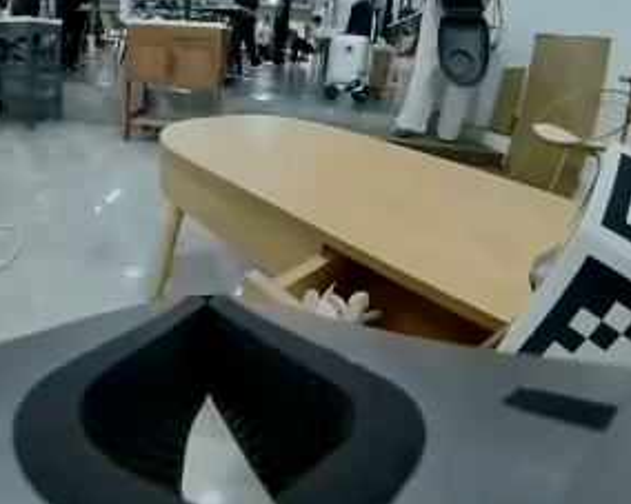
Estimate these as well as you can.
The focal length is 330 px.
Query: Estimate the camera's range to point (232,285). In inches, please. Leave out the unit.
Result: 36.9
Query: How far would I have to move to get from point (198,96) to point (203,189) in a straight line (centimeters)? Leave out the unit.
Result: 173.5
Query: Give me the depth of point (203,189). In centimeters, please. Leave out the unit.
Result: 52.2
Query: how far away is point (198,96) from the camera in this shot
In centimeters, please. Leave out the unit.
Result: 190.8
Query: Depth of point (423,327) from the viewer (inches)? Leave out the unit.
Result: 16.6
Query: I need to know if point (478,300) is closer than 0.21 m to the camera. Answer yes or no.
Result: no
